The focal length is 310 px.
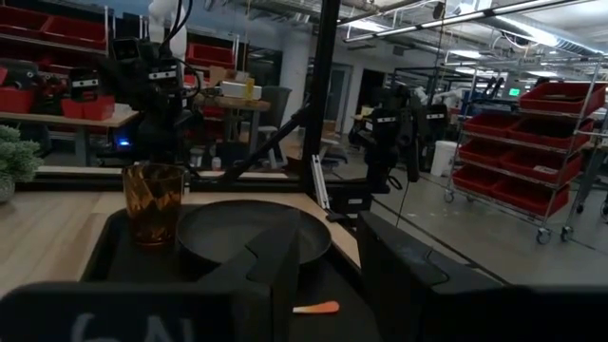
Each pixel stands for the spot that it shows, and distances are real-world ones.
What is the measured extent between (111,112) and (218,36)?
3047 mm

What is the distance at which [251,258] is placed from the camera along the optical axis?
69 mm

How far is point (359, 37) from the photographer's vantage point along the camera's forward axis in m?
5.14

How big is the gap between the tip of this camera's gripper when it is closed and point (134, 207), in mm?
442

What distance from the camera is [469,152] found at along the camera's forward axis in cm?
333.9

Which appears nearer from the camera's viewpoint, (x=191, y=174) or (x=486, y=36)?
(x=191, y=174)

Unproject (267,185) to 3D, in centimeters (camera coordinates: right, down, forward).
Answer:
(-10.1, 3.0, 80.1)

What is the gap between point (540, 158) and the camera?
3.02 meters

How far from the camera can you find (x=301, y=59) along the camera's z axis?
5.11 metres

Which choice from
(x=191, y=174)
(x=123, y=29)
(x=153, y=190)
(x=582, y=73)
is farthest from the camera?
(x=582, y=73)

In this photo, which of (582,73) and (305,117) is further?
(582,73)

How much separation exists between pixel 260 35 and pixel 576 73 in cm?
497.5

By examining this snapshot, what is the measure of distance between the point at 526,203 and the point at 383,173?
2.76m

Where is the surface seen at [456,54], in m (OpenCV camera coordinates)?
(2.605, -2.076, 5.299)

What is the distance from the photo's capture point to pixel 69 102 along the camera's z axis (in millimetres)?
1772

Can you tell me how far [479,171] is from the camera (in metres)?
3.38

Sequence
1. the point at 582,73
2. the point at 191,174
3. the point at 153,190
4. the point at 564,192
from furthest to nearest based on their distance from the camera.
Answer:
the point at 582,73 → the point at 564,192 → the point at 191,174 → the point at 153,190

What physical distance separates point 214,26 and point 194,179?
4.53m

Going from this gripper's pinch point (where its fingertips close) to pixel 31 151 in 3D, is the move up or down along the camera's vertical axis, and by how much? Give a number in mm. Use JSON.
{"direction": "up", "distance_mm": 59}

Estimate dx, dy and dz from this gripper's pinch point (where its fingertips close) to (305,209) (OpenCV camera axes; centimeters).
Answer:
(-1.2, 6.4, 61.5)

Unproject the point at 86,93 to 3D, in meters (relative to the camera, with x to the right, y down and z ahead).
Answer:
(-0.370, -0.136, 0.513)

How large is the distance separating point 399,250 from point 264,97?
251.7cm

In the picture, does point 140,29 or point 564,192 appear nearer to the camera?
point 564,192

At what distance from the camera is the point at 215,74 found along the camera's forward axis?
8.826 feet

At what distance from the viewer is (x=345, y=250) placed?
1.820 feet

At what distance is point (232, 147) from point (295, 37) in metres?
3.15

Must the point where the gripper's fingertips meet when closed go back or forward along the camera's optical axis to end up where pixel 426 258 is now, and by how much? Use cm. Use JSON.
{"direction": "back", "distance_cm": 3.9}
